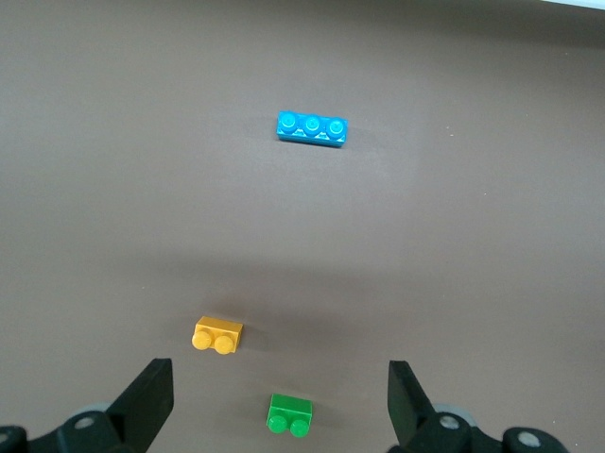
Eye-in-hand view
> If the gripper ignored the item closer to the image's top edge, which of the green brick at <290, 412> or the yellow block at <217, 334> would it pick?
The green brick
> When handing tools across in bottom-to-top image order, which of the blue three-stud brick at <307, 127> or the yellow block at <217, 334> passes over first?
The yellow block
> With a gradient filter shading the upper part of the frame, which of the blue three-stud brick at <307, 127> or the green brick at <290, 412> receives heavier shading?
The blue three-stud brick
